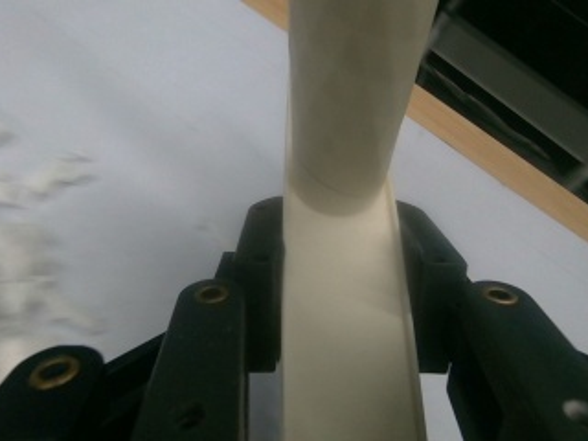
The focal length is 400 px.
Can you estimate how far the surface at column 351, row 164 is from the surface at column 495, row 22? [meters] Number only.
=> 1.534
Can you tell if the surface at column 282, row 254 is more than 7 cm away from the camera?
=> Yes
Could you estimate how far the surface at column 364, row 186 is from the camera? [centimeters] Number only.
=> 9.6
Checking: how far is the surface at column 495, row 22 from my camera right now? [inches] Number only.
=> 51.7
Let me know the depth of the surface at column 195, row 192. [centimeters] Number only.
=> 21.6
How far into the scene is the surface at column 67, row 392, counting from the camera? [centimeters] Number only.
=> 5.5
